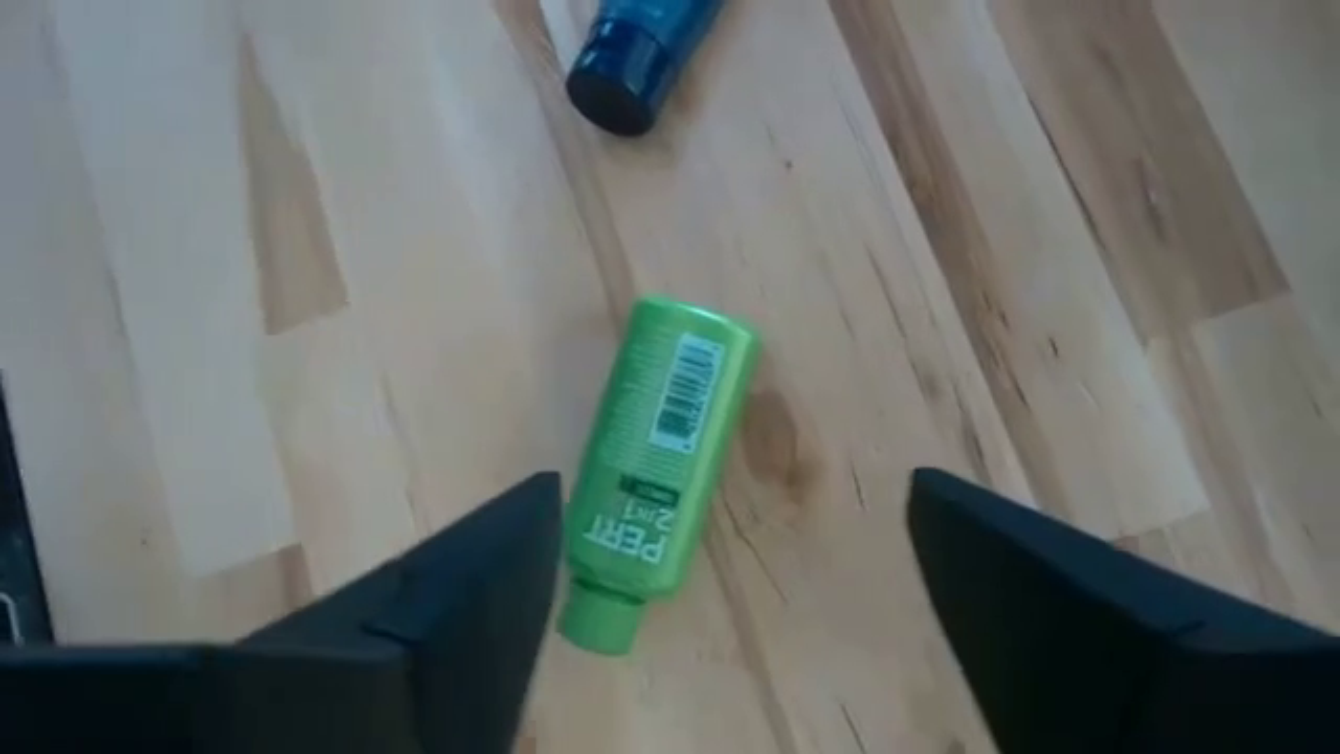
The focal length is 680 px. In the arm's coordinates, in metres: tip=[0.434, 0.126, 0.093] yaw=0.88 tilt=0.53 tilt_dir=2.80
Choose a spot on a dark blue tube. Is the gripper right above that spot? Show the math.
Dark blue tube: at (643, 38)
Where the gripper would land: (782, 483)
Error right in the picture ≈ -0.036 m
Error up in the picture ≈ 0.126 m
Picture right, in the arm's axes = (cos(yaw), sin(yaw)) = (cos(0.88), sin(0.88)) = (0.637, 0.771)
Picture up, in the arm's axes = (-sin(yaw), cos(yaw)) = (-0.771, 0.637)
Move = error right × picture right + error up × picture up = -0.036 × (0.637, 0.771) + 0.126 × (-0.771, 0.637) = (-0.120, 0.053) m
Target = tip + move = (0.434, 0.126) + (-0.120, 0.053) = (0.314, 0.179) m
Distance to move = √((-0.120)² + 0.053²) = 0.131 m
Lined up (within 0.02 m)? 0.131 ≥ 0.02, so no
